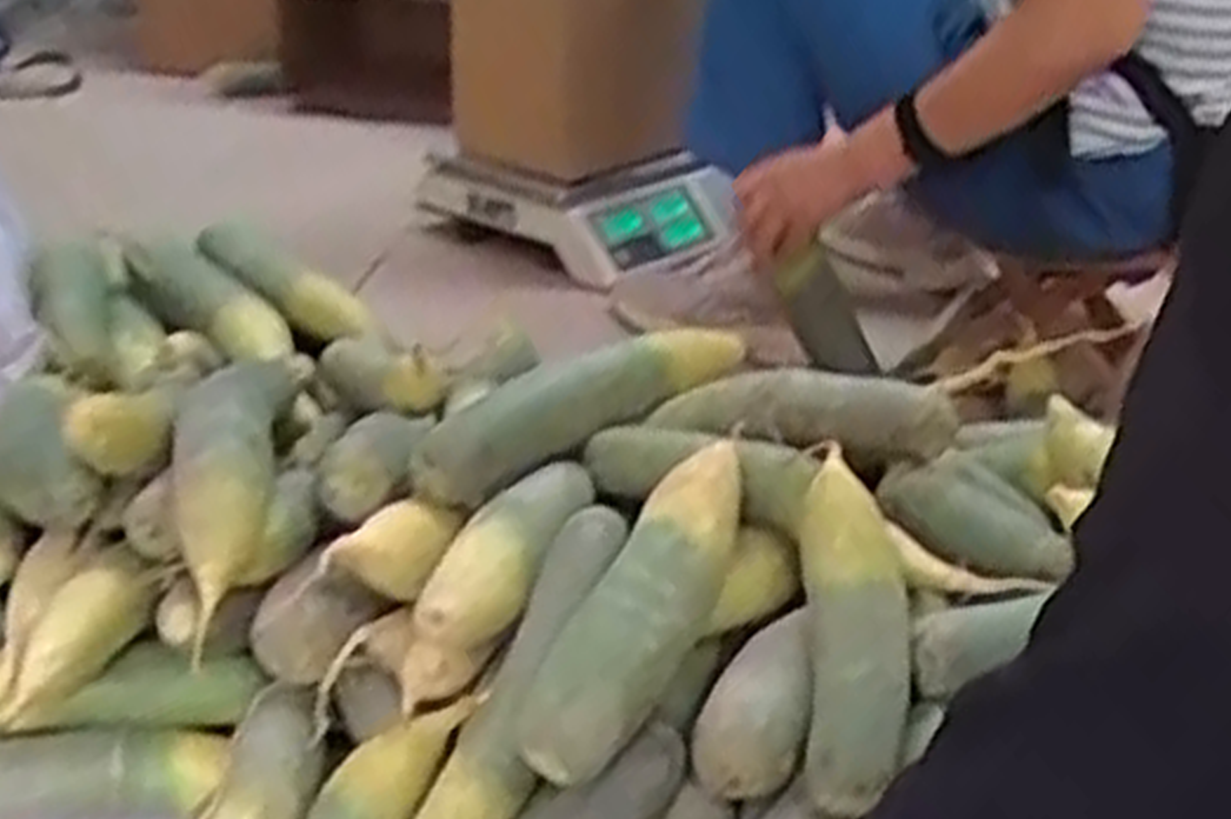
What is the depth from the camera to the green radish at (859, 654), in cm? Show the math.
Opposite edges: (836, 444), (850, 818)
Actual size across the view ≈ 19.9 cm
Size in the image = √((850 - 836)² + (818 - 444)²) = 374 px
Focal length ≈ 1520 px
Depth = focal length · actual size / size in the image = 1520 · 19.9 / 374 = 80.9 cm
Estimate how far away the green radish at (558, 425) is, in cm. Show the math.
Opposite edges: (414, 492), (725, 331)
Actual size across the view ≈ 22.7 cm
Size in the image = √((725 - 414)² + (492 - 331)²) = 350 px
Depth = focal length · actual size / size in the image = 1520 · 22.7 / 350 = 98.6 cm
